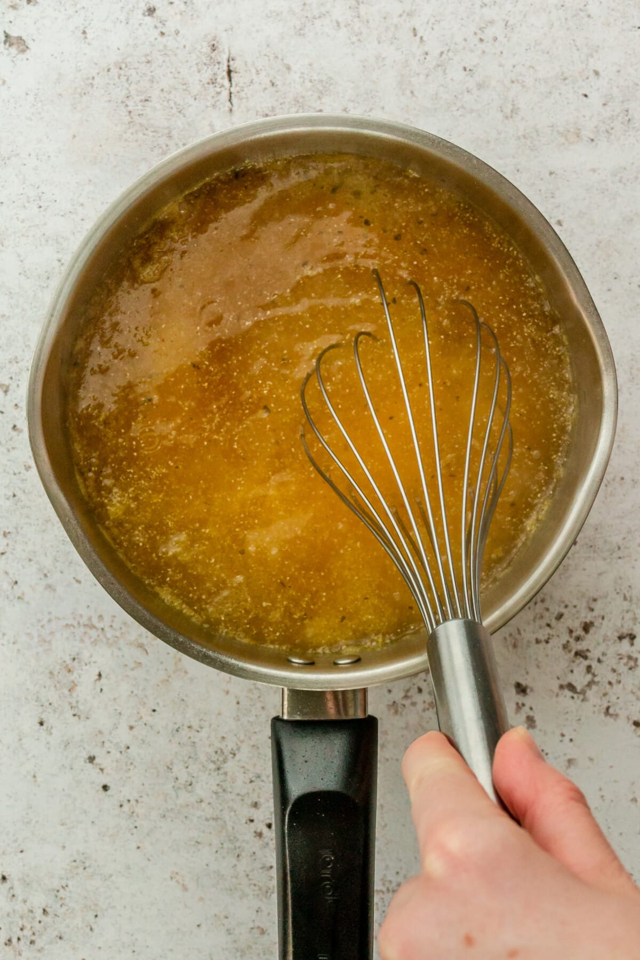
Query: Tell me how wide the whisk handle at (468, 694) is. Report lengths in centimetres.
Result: about 2 centimetres
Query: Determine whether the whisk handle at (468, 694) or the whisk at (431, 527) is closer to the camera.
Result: the whisk handle
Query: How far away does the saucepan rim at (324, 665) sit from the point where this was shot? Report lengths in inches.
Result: about 16 inches
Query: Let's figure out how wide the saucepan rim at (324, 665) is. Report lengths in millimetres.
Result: about 193 millimetres
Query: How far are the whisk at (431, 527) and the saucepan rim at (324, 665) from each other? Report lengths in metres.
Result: about 0.07 metres
